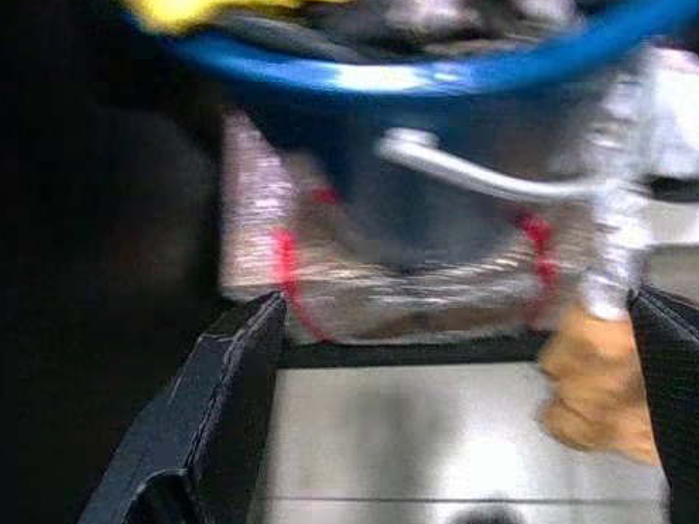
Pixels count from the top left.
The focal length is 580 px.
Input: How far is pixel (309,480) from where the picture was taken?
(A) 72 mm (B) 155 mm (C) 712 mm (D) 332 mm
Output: C
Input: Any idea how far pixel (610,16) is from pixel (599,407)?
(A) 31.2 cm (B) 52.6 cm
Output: B
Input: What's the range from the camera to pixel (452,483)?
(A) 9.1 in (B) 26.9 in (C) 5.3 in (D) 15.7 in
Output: B
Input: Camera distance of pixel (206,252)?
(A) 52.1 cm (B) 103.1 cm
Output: A
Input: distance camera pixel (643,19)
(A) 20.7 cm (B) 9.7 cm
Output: A
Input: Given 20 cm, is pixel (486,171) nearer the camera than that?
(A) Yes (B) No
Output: B
